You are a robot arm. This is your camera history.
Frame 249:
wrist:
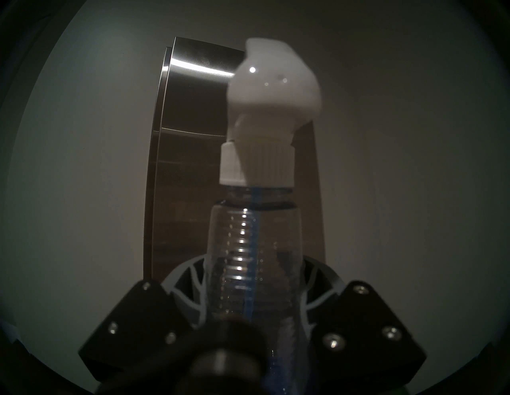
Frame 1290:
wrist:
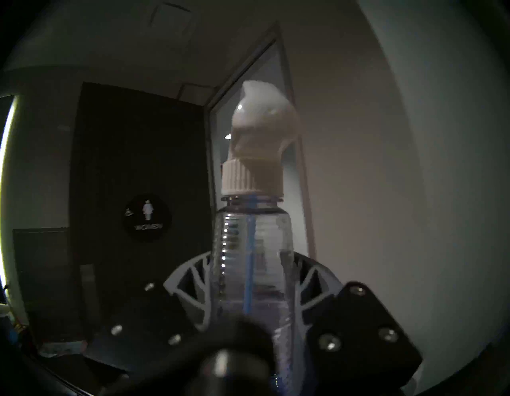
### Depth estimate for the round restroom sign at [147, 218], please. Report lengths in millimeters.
1162 millimeters

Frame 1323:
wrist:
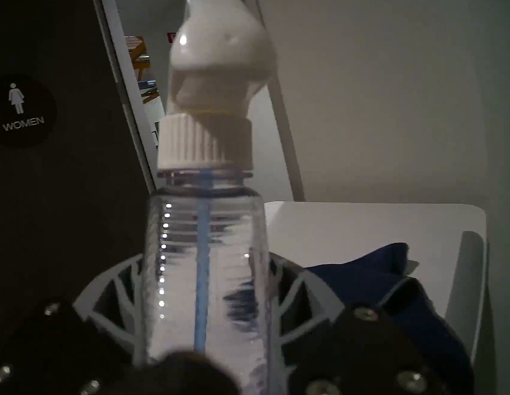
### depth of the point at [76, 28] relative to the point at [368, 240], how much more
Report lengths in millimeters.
618 millimeters

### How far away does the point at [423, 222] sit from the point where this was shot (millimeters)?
491 millimeters

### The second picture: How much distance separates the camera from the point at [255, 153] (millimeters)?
95 millimeters

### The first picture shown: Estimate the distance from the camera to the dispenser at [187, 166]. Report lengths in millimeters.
302 millimeters

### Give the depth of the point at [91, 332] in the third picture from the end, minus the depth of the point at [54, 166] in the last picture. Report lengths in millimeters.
-806 millimeters

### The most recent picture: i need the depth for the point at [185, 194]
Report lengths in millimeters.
93 millimeters

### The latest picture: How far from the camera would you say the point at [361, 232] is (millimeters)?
511 millimeters

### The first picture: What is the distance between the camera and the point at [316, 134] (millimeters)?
493 millimeters

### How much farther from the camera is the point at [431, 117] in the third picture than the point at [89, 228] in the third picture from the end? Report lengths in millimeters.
267 millimeters

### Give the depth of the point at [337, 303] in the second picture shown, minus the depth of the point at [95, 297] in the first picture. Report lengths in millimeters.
-193 millimeters

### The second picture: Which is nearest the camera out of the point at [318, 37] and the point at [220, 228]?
the point at [220, 228]

